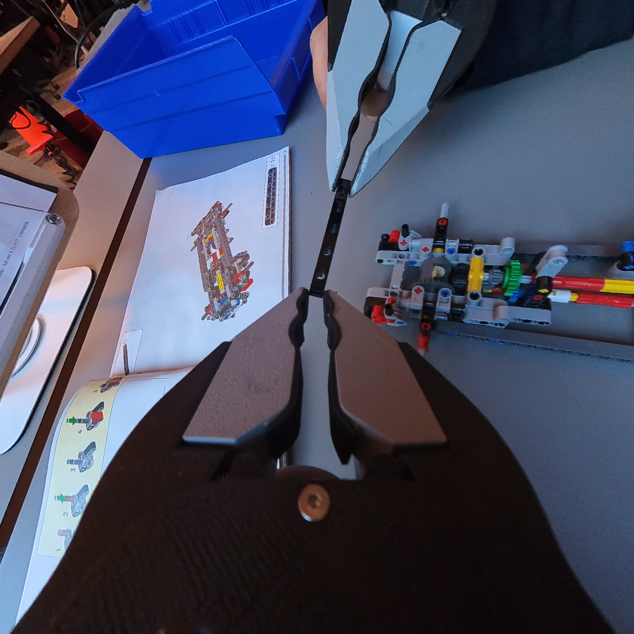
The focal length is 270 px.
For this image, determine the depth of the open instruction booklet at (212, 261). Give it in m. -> approximately 0.280 m
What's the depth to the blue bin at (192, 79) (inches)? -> approximately 11.2 in
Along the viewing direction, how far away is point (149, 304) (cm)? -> approximately 28.2 cm
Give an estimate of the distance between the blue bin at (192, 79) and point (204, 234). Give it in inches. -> approximately 6.4 in
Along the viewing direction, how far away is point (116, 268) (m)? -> approximately 0.338 m
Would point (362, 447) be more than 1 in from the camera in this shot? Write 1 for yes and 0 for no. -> 1
